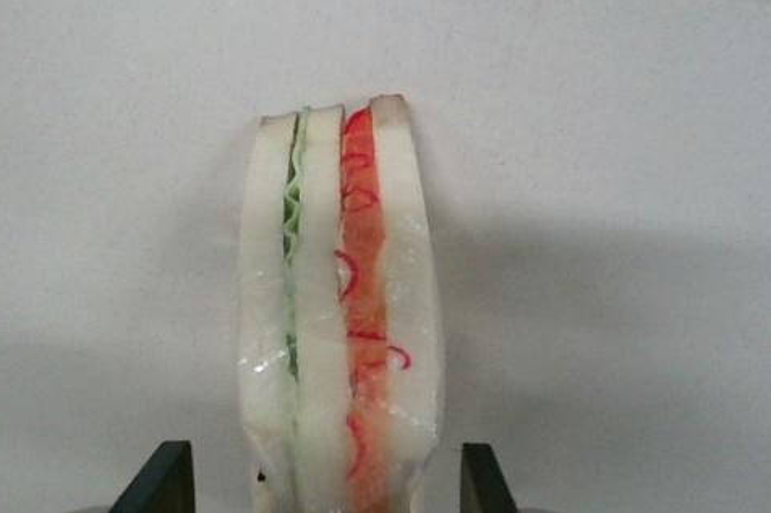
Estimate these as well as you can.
Q: In the wrist cam view, is the beige tray near (49, 110) up or down from where the gripper points, and by how much? (in inches) Count up as positive.
A: 3.7
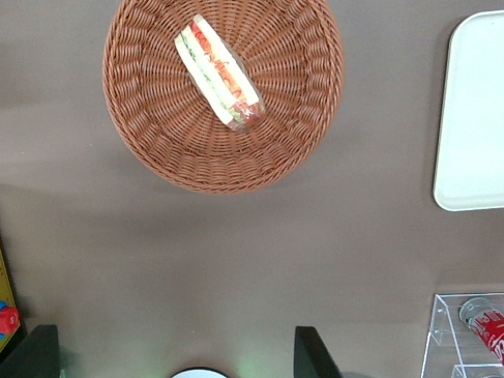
Q: In the wrist cam view, is the basket near (155, 105) up or down from where the gripper points, and by how much? (in inches) Positive means up.
A: 4.7
